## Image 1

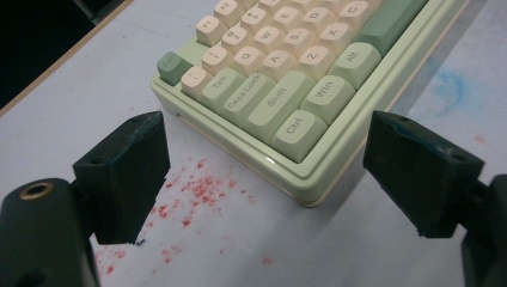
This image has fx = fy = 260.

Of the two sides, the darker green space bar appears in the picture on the right.
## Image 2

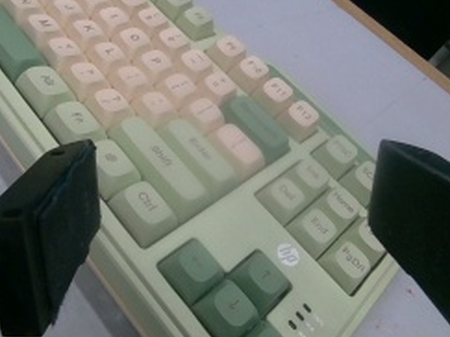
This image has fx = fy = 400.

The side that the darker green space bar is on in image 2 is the left.
